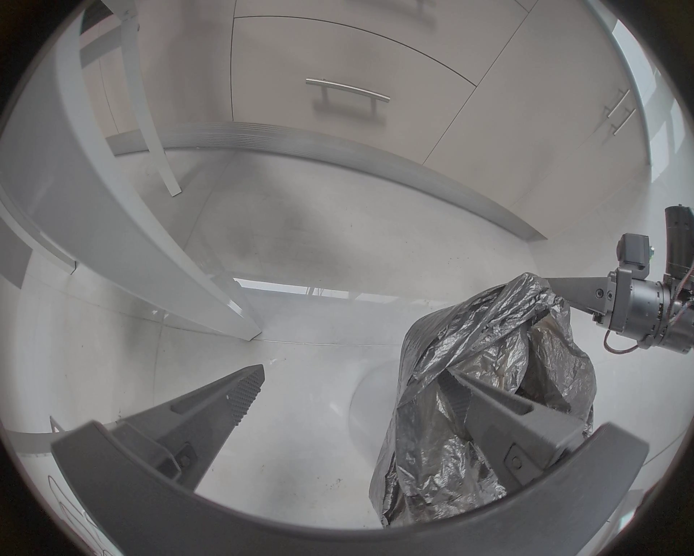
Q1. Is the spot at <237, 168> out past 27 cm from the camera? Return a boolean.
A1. true

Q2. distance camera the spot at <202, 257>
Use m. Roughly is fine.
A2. approximately 0.29 m

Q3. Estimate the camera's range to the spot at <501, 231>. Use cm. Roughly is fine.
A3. approximately 66 cm

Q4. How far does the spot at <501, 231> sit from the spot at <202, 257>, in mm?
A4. approximately 1026 mm

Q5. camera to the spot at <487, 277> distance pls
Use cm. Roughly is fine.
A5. approximately 50 cm

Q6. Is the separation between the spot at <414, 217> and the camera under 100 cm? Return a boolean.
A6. true

